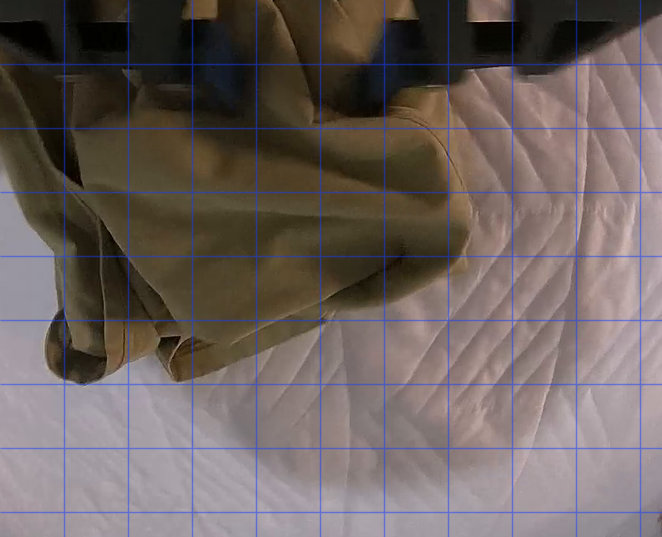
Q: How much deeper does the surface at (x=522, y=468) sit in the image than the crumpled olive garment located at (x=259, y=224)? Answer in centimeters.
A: 15.0 centimeters
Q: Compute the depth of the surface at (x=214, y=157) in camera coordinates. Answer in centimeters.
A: 14.5 centimeters
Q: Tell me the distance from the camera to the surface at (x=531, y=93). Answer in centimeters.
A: 19.3 centimeters
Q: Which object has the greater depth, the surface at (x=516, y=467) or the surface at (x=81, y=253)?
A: the surface at (x=516, y=467)
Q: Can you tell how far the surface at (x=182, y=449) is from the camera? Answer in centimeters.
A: 32.2 centimeters
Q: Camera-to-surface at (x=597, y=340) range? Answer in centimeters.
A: 25.9 centimeters
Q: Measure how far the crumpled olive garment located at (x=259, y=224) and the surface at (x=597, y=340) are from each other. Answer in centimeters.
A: 22.3 centimeters
